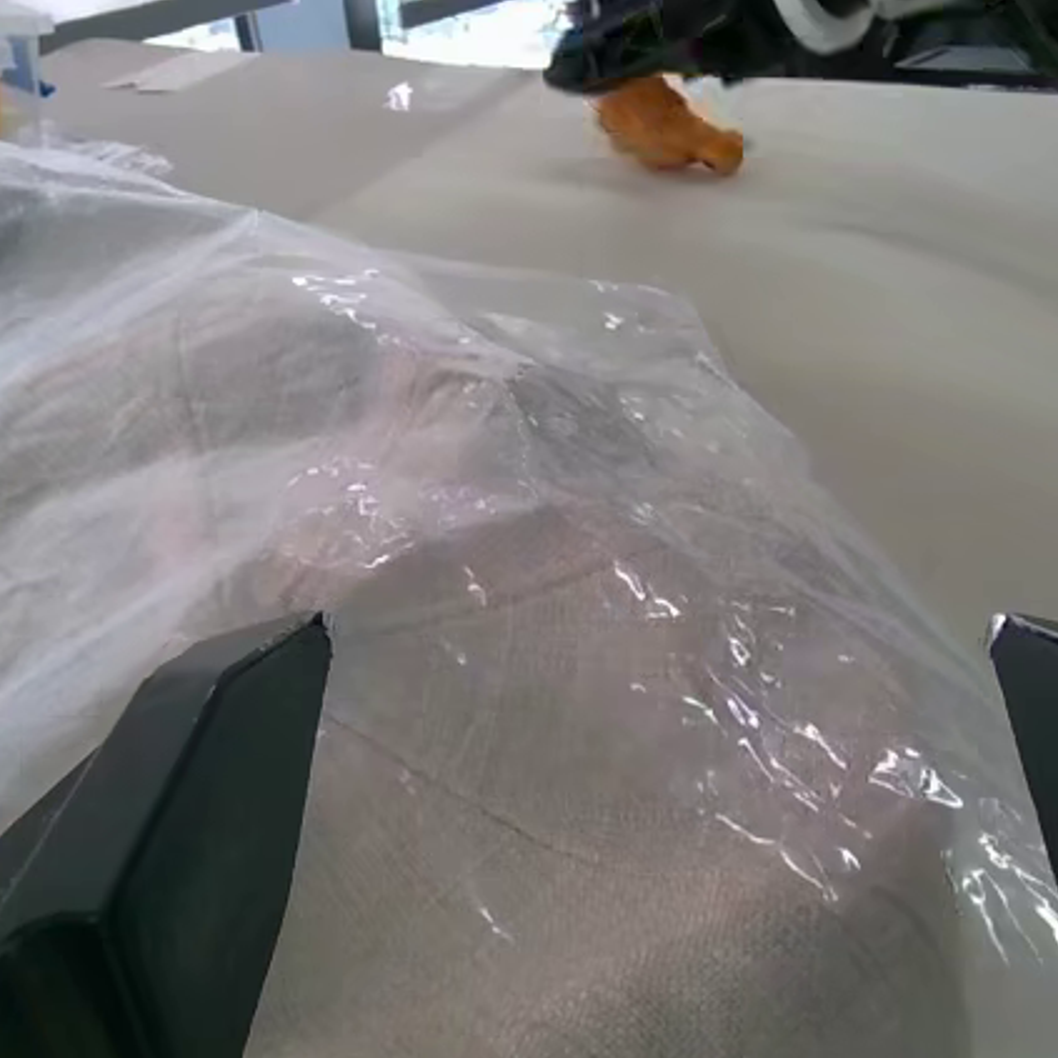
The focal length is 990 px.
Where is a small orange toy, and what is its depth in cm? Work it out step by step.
Position in the image: (646, 121)
Edges: (646, 164), (687, 108)
Size in the image = √((687 - 646)² + (164 - 108)²) = 69 px
Physical size ≈ 2.6 cm
Depth = focal length · physical size / size in the image = 990 · 2.6 / 69 = 37.3 cm
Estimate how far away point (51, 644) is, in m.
0.145
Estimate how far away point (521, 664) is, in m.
0.155
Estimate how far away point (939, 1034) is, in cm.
11.4
